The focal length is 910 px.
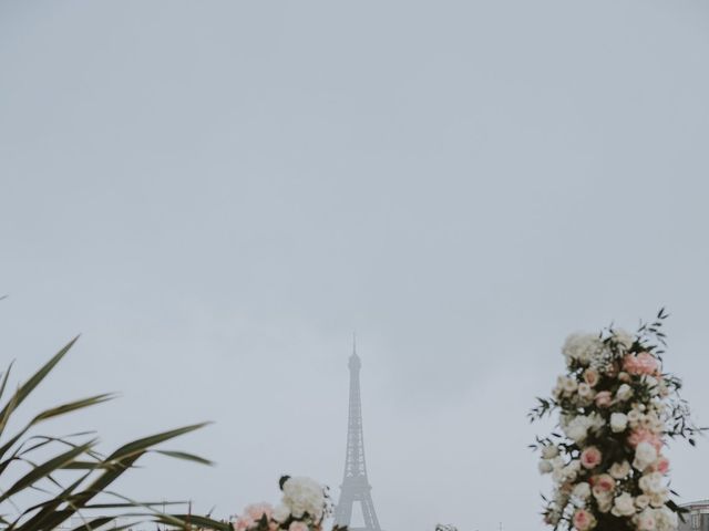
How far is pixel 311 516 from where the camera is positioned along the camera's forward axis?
11.6 feet

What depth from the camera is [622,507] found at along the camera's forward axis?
358cm

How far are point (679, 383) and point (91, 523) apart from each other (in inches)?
98.0

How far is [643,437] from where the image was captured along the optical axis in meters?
3.69

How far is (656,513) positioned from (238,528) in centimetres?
166

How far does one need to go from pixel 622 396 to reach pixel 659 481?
36 cm

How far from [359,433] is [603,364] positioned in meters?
54.3

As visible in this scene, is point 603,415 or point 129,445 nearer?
point 129,445

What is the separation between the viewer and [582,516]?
368cm

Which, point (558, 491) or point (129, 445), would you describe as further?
point (558, 491)

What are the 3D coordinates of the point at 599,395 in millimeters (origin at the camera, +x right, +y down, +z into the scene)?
(1013, 537, 3768)

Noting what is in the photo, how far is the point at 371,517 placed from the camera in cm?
5447

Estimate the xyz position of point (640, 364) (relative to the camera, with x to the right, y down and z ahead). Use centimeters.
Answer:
(119, 41, 380)

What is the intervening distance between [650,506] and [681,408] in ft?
1.63

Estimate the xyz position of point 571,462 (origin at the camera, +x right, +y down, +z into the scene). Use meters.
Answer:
(0.91, 0.83, 3.84)

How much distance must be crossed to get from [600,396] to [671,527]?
58 centimetres

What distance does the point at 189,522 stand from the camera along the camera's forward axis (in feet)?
10.8

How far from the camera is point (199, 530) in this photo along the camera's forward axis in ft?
14.9

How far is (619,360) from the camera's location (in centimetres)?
387

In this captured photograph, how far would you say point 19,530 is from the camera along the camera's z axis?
3238mm
